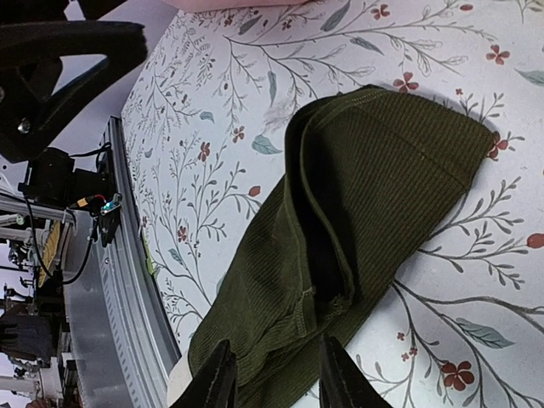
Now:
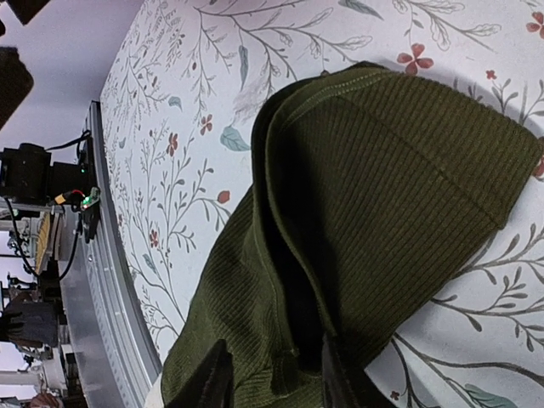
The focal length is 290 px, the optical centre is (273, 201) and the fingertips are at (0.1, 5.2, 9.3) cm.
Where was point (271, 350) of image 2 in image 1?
[293, 296]
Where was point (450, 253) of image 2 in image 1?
[432, 207]
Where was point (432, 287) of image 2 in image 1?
[421, 233]
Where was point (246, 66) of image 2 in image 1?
[275, 88]
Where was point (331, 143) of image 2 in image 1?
[349, 139]
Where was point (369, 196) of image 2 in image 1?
[374, 174]
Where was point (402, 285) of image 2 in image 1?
[400, 233]
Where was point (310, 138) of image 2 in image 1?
[334, 137]
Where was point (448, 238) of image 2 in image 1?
[430, 197]
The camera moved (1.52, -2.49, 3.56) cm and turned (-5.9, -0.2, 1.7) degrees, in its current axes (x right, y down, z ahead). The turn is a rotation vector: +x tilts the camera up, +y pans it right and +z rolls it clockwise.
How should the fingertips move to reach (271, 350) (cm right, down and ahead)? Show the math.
Match in image 1: (293, 296)
Lens distortion: too large to triangulate
Depth ~ 10.0 cm
Right of the camera ~ -0.1 cm
Down from the camera ~ 5.6 cm
From the fingertips = (right, down, depth) - fingertips = (-0.1, 5.6, 10.0) - (0.1, 5.2, 9.3) = (-0.2, 0.4, 0.7) cm
Would closing now pinch that exact spot? yes
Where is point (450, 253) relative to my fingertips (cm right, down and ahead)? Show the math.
Match in image 1: (432, 207)
Lens distortion: too large to triangulate
Depth ~ 7.5 cm
Right of the camera ~ 5.3 cm
Down from the camera ~ 1.5 cm
From the fingertips = (right, down, depth) - fingertips = (5.3, 1.5, 7.5) - (0.1, 5.2, 9.3) = (5.2, -3.7, -1.8) cm
Would closing now pinch that exact spot? no
